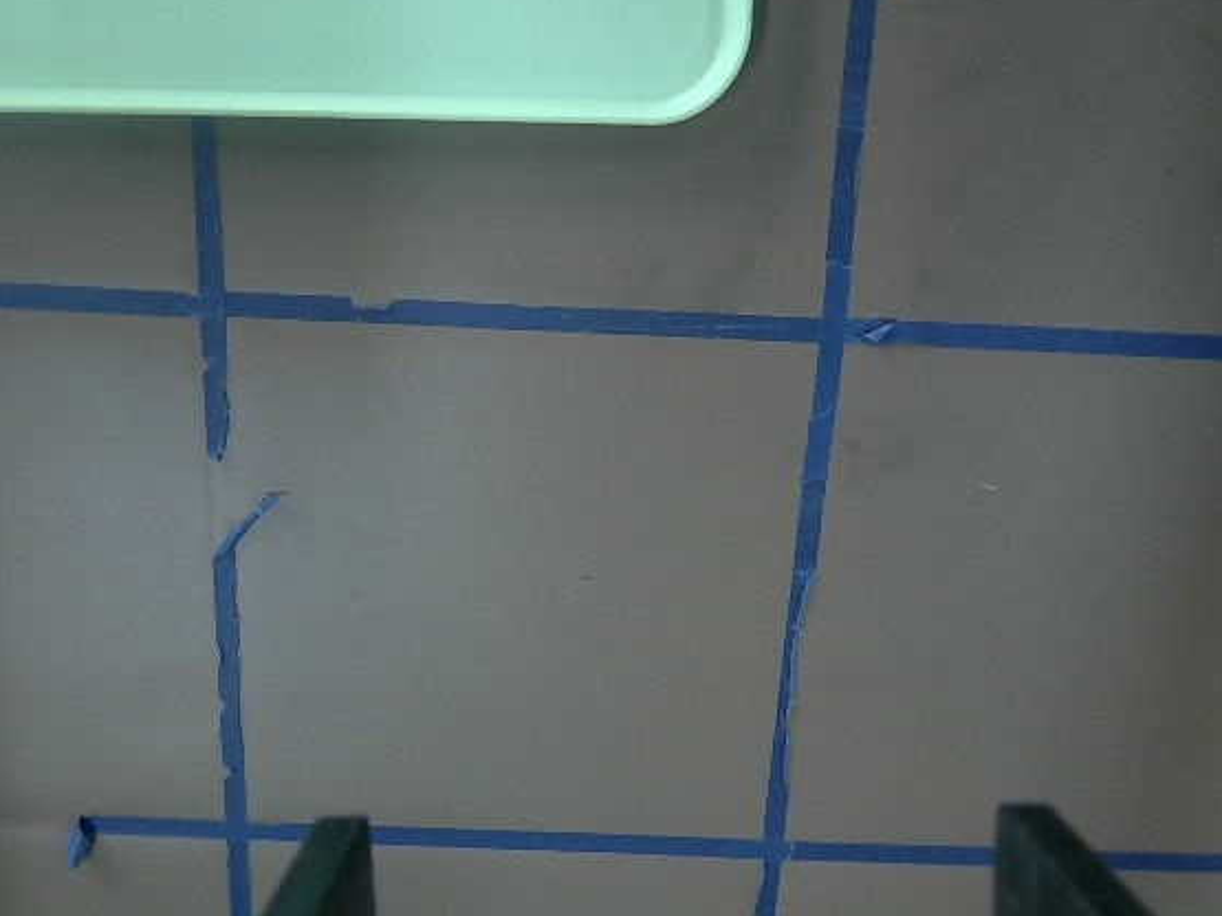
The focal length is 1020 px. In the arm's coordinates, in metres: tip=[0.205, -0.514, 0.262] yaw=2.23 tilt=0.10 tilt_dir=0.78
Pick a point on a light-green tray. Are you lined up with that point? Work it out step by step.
Light-green tray: at (476, 27)
Spot straight below the gripper: (626, 476)
Offset right in the image ≈ -0.053 m
Offset up in the image ≈ 0.172 m
Image right, in the arm's axes = (cos(yaw), sin(yaw)) = (cos(2.23), sin(2.23)) = (-0.612, 0.790)
Image up, in the arm's axes = (-sin(yaw), cos(yaw)) = (-0.790, -0.612)
Move = offset right * image right + offset up * image up = -0.053 * (-0.612, 0.790) + 0.172 * (-0.790, -0.612) = (-0.103, -0.147) m
Target = tip + move = (0.205, -0.514) + (-0.103, -0.147) = (0.102, -0.661) m
Length of the move = sqrt((-0.103)^2 + (-0.147)^2) = 0.179 m
Lined up (within 0.02 m)? 0.179 >= 0.02, so no
